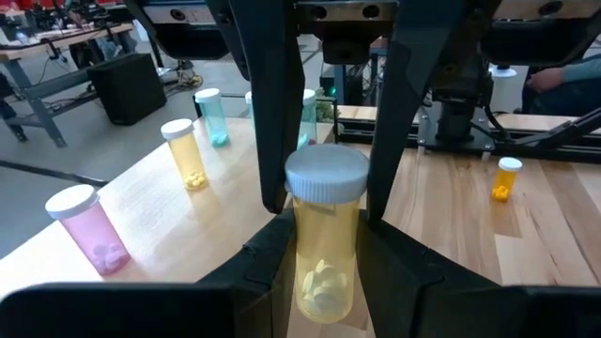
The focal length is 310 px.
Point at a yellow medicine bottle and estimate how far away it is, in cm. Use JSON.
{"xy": [176, 130], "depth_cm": 26.2}
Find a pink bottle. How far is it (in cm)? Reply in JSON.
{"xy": [73, 207], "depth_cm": 17.9}
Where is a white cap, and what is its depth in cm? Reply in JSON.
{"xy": [326, 167], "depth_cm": 9.1}
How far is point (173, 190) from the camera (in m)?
0.289
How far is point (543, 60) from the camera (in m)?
0.115
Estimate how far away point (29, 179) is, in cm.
230.7
